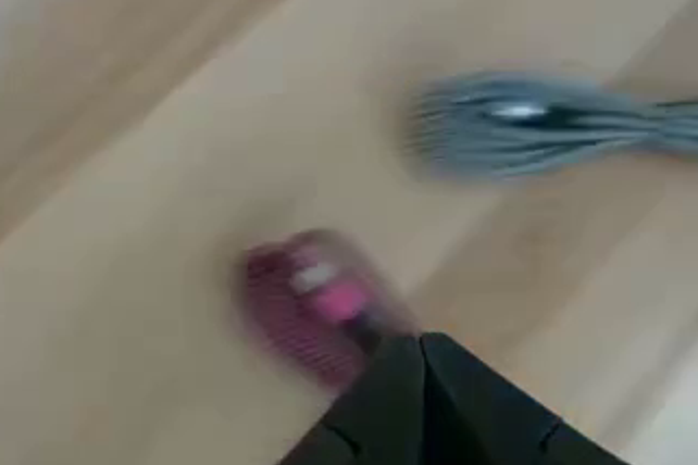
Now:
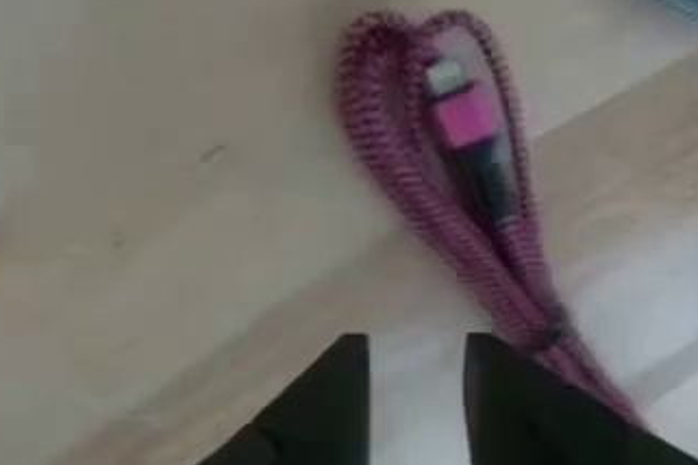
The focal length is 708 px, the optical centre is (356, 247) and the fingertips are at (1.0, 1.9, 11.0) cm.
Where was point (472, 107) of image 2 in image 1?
[344, 289]
